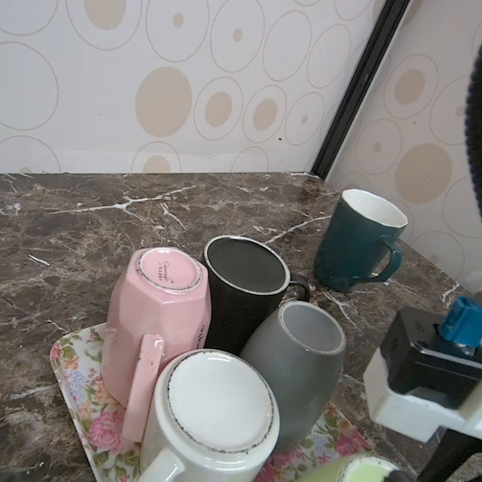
Along the camera's depth axis, the white mug at (213, 423) relative to the dark teal mug at (367, 221) is closer.
Which way the pink mug at (159, 311) moves to reach the dark teal mug at (367, 221), left or right in the image: right.
Carrying the grey mug at (296, 347) to the white mug at (213, 423) means a horizontal move to the left in the frame.
The black mug at (249, 273) sits, compared with the dark teal mug at (367, 221), to the left in the photo.
